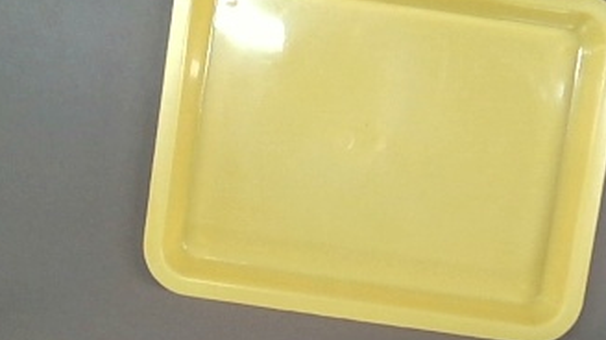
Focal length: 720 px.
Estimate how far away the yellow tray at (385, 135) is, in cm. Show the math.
Actual span ≈ 33.6 cm
Edge pixels: (162, 111), (603, 174)
Span in the image = √((603 - 162)² + (174 - 111)²) = 445 px
Depth = focal length × actual span / span in the image = 720 × 33.6 / 445 = 54.4 cm
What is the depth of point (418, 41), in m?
0.55
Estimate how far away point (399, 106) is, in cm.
55.6
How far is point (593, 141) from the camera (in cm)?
54.1
